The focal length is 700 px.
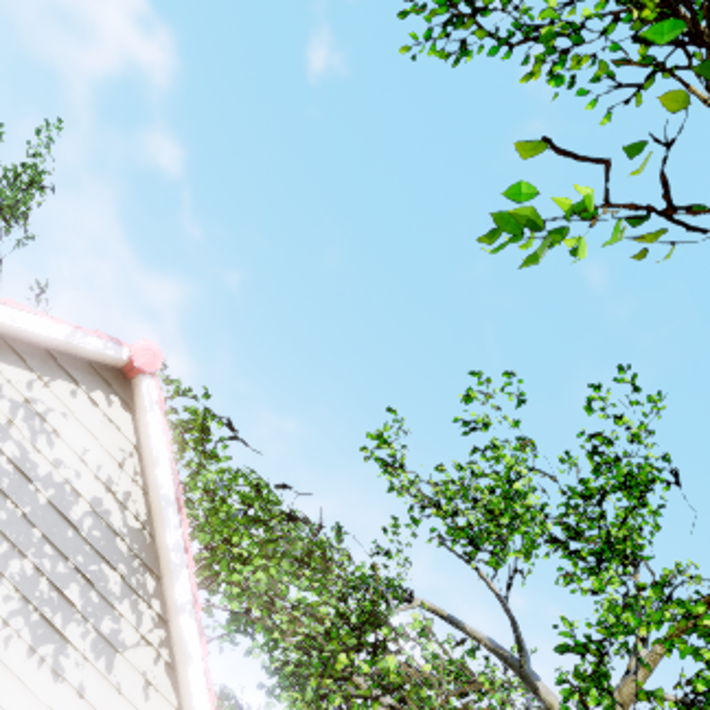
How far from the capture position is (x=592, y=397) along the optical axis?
65.9ft

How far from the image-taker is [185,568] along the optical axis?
20.5 feet

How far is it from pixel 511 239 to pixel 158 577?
449 centimetres

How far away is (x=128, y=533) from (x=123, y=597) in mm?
599

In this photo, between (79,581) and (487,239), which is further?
(79,581)

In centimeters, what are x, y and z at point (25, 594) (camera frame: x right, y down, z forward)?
(-287, 208, 551)

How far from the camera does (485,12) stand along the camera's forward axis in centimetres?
896

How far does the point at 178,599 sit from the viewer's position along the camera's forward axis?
6.11 m

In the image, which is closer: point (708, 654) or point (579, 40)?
point (579, 40)

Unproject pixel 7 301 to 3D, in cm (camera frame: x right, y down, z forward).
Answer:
(-316, -48, 606)

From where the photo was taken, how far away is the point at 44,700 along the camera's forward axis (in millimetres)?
5310

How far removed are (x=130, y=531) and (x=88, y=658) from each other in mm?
1219

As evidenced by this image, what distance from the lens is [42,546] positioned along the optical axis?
576 centimetres

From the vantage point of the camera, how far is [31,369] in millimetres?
6263

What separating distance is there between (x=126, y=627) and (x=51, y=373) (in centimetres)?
251

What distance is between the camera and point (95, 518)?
6.15 meters

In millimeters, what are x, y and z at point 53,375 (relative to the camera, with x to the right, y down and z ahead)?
(-2893, 204, 6365)

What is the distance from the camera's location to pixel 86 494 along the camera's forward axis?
20.2 feet

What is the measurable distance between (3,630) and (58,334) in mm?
2695

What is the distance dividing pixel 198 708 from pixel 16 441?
2956 millimetres

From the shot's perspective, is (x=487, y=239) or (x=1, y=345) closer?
(x=487, y=239)

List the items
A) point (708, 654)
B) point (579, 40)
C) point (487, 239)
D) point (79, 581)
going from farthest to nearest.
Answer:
point (708, 654) → point (579, 40) → point (79, 581) → point (487, 239)

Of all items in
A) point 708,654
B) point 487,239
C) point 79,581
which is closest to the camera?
point 487,239
